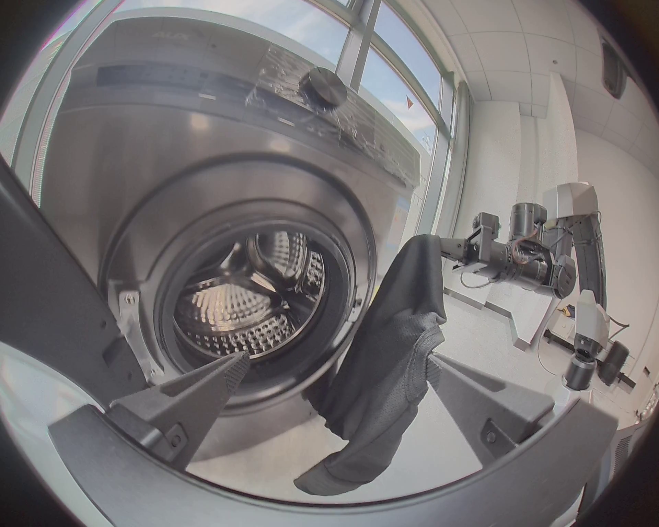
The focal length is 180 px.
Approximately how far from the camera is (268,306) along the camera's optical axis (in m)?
0.59

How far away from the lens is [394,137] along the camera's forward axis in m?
0.29

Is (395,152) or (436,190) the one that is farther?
(436,190)

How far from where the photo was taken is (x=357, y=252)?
33.4 cm

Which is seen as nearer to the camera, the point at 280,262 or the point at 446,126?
the point at 280,262

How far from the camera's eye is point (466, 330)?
1241 mm

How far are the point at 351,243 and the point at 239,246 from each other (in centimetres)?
33.3

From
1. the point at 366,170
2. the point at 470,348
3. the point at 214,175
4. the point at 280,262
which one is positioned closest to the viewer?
the point at 214,175

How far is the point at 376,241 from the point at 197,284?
0.47 meters

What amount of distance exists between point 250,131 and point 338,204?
158 mm

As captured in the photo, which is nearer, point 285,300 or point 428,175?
point 285,300

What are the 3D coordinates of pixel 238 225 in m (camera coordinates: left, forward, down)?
(0.102, 0.187, -0.041)

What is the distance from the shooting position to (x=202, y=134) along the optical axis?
12.5 centimetres

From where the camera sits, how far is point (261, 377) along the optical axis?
30.2cm

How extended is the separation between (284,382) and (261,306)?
295 millimetres

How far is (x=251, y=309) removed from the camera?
0.54 meters

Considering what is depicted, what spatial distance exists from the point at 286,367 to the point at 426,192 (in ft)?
6.74

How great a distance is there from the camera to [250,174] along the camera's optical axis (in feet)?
0.57

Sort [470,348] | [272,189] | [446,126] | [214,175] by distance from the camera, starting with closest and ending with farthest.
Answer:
[214,175] < [272,189] < [470,348] < [446,126]

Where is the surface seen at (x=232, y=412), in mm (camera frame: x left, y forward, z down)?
(193, 265, 305)

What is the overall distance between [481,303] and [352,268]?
2.29 m

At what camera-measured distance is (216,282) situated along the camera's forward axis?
44.9 cm

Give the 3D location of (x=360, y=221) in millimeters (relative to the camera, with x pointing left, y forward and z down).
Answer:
(-56, 306, -72)
